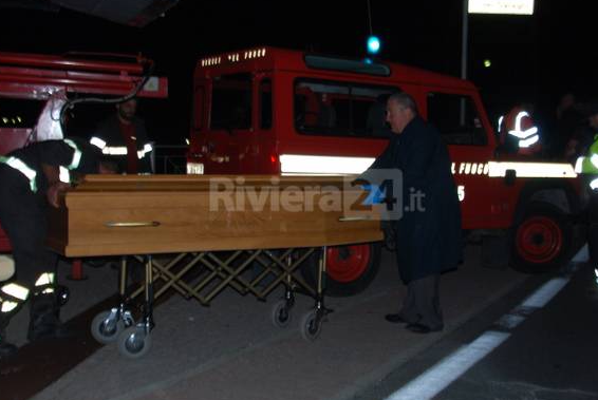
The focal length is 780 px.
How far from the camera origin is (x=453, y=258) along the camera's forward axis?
20.2ft

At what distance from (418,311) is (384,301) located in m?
1.19

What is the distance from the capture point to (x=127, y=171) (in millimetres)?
8187

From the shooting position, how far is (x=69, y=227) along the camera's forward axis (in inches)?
186

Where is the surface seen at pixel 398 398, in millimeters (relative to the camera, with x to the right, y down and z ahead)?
(600, 1193, 4670)

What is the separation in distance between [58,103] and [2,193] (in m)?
1.82

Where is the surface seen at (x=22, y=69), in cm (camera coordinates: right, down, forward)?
(-253, -120, 719)

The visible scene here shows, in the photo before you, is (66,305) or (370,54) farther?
(370,54)

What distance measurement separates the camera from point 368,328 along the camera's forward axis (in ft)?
20.8

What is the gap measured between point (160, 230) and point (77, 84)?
3043mm

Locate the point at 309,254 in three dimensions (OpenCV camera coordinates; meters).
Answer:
(0.08, 0.42, 5.91)

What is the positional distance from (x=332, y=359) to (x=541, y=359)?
1491 millimetres

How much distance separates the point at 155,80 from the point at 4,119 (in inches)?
68.6

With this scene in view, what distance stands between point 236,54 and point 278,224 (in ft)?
7.89

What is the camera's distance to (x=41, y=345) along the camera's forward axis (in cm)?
570

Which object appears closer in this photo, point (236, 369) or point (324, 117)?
point (236, 369)

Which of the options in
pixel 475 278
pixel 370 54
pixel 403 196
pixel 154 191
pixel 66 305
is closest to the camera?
pixel 154 191

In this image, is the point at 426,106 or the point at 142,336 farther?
the point at 426,106

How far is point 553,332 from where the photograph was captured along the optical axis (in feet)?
20.5

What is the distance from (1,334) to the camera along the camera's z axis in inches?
217

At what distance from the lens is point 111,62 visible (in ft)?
25.9

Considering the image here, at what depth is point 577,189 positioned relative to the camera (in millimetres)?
8899

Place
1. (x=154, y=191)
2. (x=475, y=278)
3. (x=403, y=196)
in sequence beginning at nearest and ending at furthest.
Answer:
1. (x=154, y=191)
2. (x=403, y=196)
3. (x=475, y=278)
